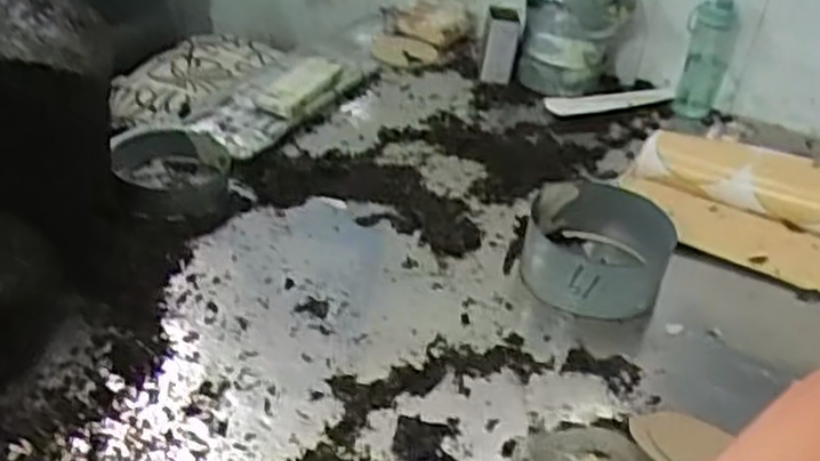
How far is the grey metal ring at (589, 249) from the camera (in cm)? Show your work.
Edge pixels: (522, 247), (675, 247)
Real size ≈ 20.8 cm
Size in the image = 675 - 522 = 153 px
Focal length ≈ 860 px
Depth = focal length * real size / size in the image = 860 * 20.8 / 153 = 116.9 cm
